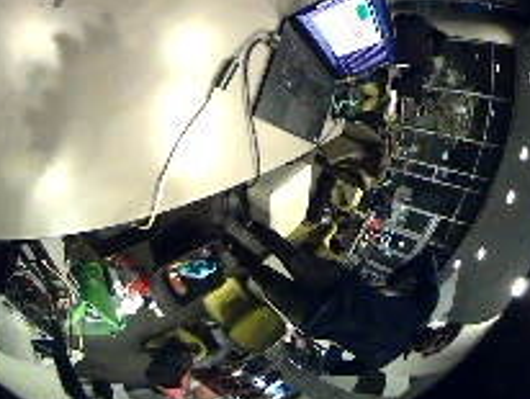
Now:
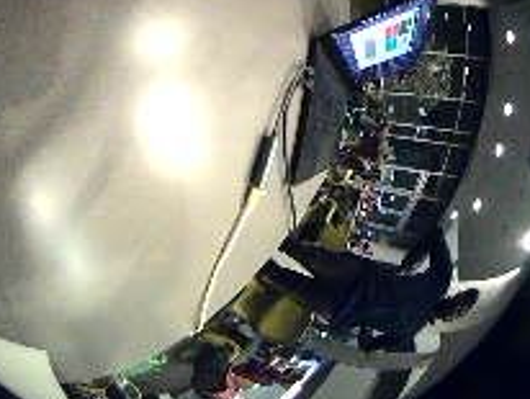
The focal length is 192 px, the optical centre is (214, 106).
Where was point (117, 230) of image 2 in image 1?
[130, 62]
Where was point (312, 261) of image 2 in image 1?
[293, 260]
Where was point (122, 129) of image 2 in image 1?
[149, 17]
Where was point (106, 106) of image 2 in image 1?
[146, 6]
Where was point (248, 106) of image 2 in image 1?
[217, 36]
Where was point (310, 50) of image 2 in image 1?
[281, 25]
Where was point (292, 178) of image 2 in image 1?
[254, 111]
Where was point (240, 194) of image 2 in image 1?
[205, 90]
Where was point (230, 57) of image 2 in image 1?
[208, 7]
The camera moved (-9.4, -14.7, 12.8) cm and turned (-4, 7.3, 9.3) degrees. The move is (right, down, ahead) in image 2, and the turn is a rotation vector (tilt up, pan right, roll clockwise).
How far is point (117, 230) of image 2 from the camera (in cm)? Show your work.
Same point in image 1: (130, 62)
Lens distortion: too large to triangulate
Depth ≈ 11.3 cm
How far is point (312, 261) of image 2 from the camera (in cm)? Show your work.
Same point in image 1: (293, 260)
Lens distortion: too large to triangulate
Depth ≈ 77.3 cm
